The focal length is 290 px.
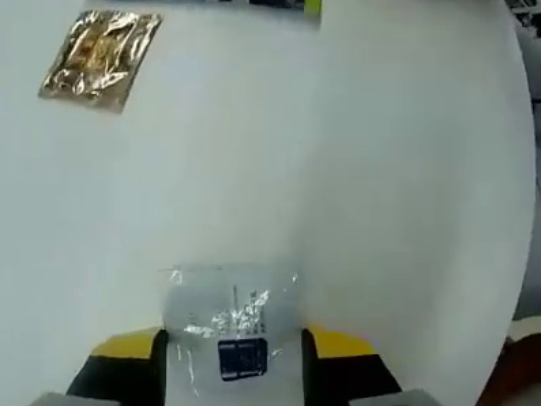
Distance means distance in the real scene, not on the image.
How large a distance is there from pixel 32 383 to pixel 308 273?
18.5cm

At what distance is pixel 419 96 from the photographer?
147 millimetres

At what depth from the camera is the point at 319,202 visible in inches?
5.31

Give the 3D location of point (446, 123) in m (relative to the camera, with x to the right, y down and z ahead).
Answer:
(0.109, -0.047, 0.148)

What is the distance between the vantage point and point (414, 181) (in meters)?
0.142

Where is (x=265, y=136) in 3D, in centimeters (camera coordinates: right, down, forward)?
(-0.2, -3.1, 13.4)

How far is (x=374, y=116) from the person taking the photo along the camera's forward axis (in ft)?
0.465

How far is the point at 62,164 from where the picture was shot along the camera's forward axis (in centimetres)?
12.1

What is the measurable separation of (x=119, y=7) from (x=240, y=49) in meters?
0.086

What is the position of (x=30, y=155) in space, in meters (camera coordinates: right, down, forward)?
(-0.132, -0.026, 0.118)

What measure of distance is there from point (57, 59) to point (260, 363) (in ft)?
0.647

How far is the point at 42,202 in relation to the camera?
0.118m

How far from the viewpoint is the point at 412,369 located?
0.133m

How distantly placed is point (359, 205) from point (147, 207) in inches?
3.97

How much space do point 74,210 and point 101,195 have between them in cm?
1.8

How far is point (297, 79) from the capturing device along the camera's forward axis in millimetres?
138

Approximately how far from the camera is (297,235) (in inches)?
5.22

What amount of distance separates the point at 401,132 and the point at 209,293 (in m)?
0.126
